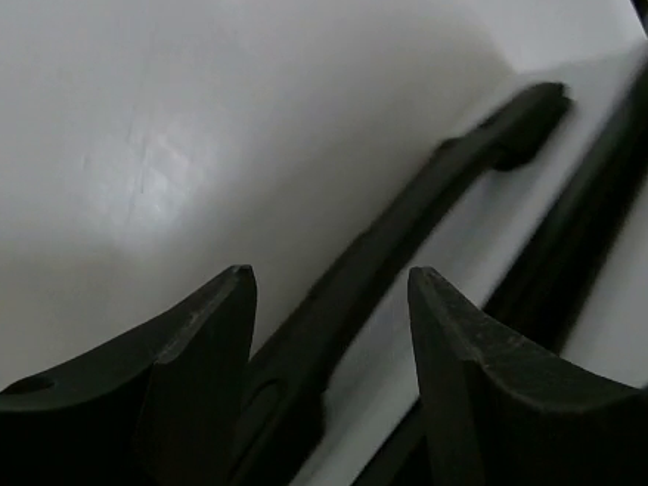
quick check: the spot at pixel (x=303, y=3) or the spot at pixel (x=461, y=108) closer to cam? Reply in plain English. Going with the spot at pixel (x=303, y=3).
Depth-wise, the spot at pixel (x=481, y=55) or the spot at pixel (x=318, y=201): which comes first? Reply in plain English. That would be the spot at pixel (x=318, y=201).
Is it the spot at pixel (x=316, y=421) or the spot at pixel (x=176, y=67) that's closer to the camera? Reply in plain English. The spot at pixel (x=316, y=421), by the look of it.
